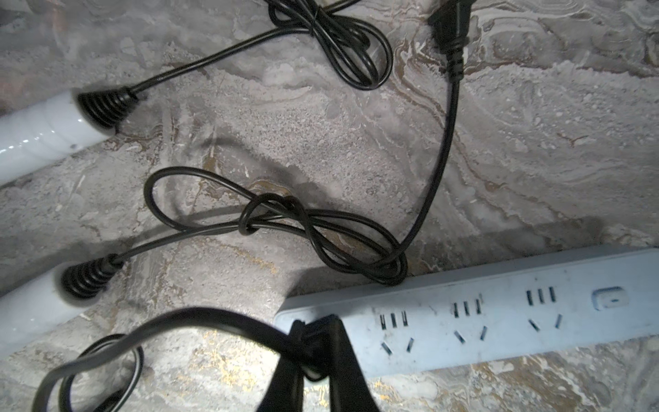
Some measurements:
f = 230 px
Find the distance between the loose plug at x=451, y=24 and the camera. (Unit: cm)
About 15.6 cm.
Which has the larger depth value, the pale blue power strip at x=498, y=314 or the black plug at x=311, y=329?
The pale blue power strip.
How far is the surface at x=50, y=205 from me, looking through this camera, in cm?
About 17.8 cm.
